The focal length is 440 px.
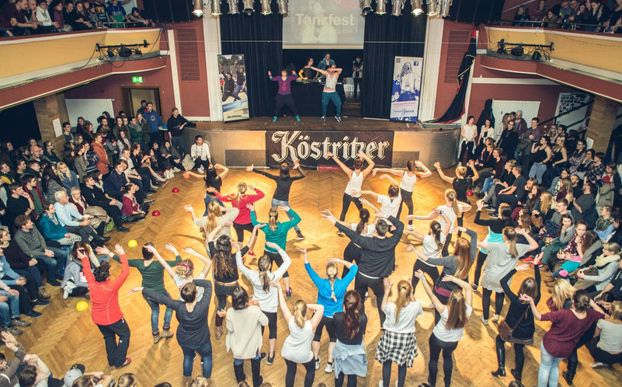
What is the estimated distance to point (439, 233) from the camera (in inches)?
195

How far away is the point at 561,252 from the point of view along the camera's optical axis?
611 centimetres

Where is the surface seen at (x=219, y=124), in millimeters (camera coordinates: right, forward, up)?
(-2418, 11567, 1812)

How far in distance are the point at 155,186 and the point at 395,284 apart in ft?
19.7

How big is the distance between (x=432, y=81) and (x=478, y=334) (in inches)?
307

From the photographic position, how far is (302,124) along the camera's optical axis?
37.4 feet

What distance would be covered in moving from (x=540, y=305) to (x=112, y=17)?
1100 cm

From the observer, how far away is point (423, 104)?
11.8m

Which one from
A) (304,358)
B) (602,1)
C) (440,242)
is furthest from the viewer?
(602,1)

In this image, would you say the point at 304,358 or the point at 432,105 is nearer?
the point at 304,358

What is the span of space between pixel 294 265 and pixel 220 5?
691cm

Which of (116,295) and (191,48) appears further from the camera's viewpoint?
(191,48)

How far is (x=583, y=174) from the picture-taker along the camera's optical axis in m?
8.21

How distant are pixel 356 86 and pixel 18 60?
30.4ft

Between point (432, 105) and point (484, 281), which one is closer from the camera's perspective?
point (484, 281)

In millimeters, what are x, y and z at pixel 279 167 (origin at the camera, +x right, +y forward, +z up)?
(-794, 10932, 647)

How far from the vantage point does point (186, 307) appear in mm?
4010

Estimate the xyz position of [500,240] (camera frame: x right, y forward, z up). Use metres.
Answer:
(2.34, 5.41, -0.58)

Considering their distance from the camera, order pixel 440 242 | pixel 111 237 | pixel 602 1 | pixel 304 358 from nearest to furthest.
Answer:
1. pixel 304 358
2. pixel 440 242
3. pixel 111 237
4. pixel 602 1

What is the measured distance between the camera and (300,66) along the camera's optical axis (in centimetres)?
1363

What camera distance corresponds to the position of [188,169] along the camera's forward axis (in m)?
10.8

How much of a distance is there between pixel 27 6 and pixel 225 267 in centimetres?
670

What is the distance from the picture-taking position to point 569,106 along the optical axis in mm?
11463
